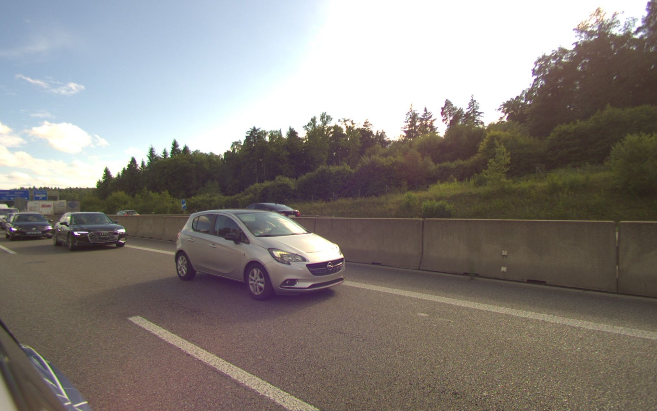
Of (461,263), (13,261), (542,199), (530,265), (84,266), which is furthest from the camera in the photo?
(542,199)

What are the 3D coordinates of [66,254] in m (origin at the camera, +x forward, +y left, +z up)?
(12.27, 9.22, -1.74)

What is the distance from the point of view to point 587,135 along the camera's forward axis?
31.8 m

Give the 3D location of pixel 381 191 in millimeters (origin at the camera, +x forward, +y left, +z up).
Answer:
(43050, -7346, 1563)

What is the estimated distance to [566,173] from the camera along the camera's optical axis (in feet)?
99.0

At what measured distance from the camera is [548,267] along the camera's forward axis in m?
6.32

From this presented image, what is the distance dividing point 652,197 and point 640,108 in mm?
13198

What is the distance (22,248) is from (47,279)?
9762 millimetres

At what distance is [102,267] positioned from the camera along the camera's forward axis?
9049 mm

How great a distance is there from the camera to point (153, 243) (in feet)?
52.5

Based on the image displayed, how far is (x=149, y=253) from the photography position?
12.2 metres

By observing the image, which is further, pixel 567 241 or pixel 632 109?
pixel 632 109

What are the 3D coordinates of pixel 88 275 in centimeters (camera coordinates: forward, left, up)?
(785, 540, -159)

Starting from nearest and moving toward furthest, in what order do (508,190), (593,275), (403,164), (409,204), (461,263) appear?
(593,275)
(461,263)
(508,190)
(409,204)
(403,164)

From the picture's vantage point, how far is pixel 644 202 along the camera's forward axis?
71.1 feet

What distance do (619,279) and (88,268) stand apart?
1153 centimetres

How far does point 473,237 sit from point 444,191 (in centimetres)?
2768

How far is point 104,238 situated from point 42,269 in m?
4.63

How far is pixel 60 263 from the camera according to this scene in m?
9.95

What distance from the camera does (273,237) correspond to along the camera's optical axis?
5.92 metres

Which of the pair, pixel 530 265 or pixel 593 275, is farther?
pixel 530 265

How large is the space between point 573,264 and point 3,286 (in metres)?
10.9

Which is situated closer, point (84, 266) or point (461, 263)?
point (461, 263)
